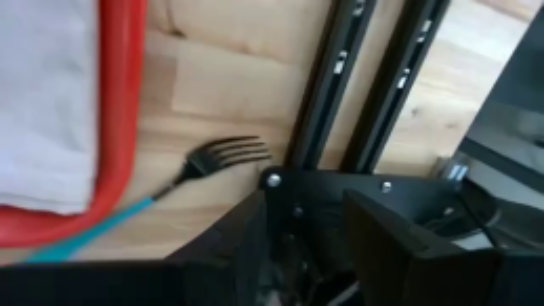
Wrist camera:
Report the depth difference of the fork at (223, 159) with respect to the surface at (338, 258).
~30 millimeters

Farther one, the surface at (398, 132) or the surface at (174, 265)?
the surface at (398, 132)

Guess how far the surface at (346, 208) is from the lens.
~95 millimeters

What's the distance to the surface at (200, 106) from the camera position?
~186 millimeters

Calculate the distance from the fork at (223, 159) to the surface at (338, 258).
~107 millimeters

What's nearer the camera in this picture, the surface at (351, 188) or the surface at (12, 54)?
the surface at (12, 54)

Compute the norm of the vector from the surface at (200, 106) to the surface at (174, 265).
~164 millimeters

